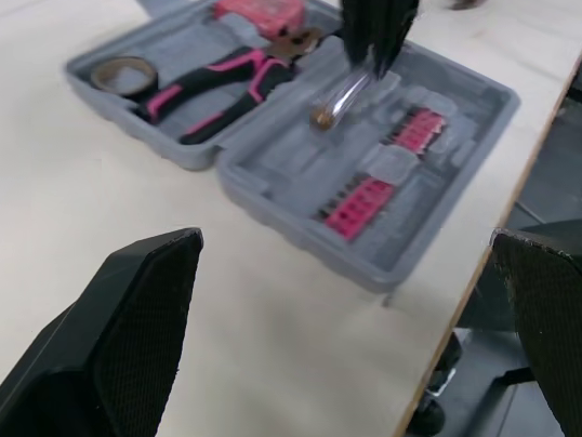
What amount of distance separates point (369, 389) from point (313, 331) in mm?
35

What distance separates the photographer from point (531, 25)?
39.4 cm

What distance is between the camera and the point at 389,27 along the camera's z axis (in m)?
0.228

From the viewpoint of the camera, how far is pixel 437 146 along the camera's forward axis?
263 millimetres

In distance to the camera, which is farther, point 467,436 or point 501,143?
point 467,436

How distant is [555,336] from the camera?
0.251ft

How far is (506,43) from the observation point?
0.368m

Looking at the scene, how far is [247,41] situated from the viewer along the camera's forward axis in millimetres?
314

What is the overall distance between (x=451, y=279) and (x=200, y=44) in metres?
0.236

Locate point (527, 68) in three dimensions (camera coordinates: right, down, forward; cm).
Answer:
(20.1, -12.8, 34.7)

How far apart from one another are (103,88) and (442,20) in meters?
0.299

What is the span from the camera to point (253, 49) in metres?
0.300

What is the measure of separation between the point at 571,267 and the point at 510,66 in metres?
0.336

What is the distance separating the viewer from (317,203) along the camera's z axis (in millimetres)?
235

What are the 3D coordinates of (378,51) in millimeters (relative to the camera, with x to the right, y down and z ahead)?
(50, -96, 240)

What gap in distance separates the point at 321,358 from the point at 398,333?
40 mm

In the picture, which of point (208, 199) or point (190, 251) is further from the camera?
point (208, 199)

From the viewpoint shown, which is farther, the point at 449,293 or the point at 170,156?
the point at 170,156

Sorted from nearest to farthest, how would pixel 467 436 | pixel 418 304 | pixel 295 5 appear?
1. pixel 418 304
2. pixel 295 5
3. pixel 467 436

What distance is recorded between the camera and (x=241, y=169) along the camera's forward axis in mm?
236

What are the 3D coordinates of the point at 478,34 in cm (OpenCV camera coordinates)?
(17.1, -16.8, 37.4)

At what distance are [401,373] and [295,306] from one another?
5.7 centimetres

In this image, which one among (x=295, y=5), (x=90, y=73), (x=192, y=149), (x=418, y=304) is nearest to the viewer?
(x=418, y=304)
